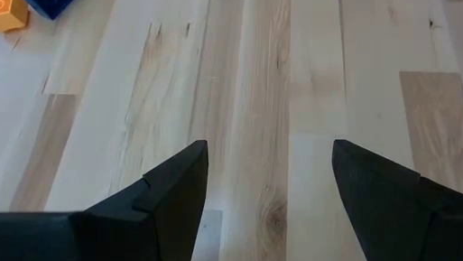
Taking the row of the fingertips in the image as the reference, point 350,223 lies below it.
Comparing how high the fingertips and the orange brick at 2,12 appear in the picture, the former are lower.
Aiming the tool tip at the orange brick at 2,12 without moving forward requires 23.5 cm left and 4.4 cm up.
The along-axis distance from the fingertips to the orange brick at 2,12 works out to 18.5 cm.
